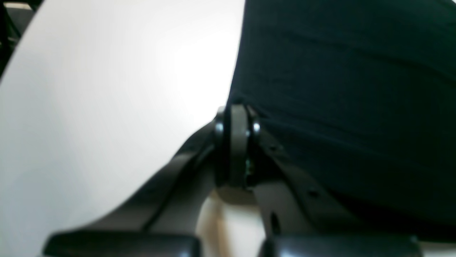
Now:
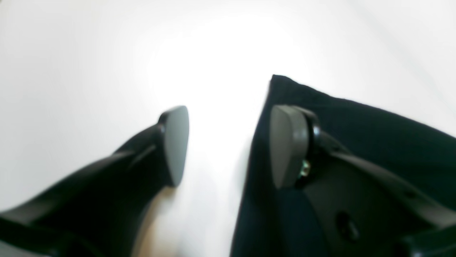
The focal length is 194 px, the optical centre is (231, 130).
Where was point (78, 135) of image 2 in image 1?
[144, 44]
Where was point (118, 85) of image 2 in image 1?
[168, 16]
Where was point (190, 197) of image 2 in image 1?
[213, 78]
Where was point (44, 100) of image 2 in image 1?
[122, 26]
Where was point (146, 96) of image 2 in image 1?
[186, 22]
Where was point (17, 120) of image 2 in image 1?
[107, 36]
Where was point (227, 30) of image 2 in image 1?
out of view
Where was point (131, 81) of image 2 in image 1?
[176, 14]
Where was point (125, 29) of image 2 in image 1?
out of view
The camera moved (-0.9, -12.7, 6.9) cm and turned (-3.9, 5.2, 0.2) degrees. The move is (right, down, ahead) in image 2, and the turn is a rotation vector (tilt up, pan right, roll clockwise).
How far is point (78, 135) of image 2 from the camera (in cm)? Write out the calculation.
Match in image 1: (144, 44)
Lens distortion: small
Without the rotation = (144, 44) rotated by (3.9, -5.2, -0.2) degrees = (118, 23)
Parallax in y = 23 − 135 = -112 px
Pixels from centre = 23 − 130 = -107 px
Depth = (focal length × move down − pixels from centre × move ahead) / parallax = (194 × (-12.7) − (-107) × 6.9) / (-112) = (-2463.8 − (-738.3)) / (-112) = -1725.5 / (-112) = 15.4 cm
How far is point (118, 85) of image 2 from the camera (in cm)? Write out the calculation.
Match in image 1: (168, 16)
Lens distortion: small
Without the rotation = (168, 16) rotated by (3.9, -5.2, -0.2) degrees = (144, -7)
Parallax in y = -7 − 85 = -92 px
Pixels from centre = -7 − 130 = -137 px
Depth = (focal length × move down − pixels from centre × move ahead) / parallax = (194 × (-12.7) − (-137) × 6.9) / (-92) = (-2463.8 − (-945.3)) / (-92) = -1518.5 / (-92) = 16.5 cm
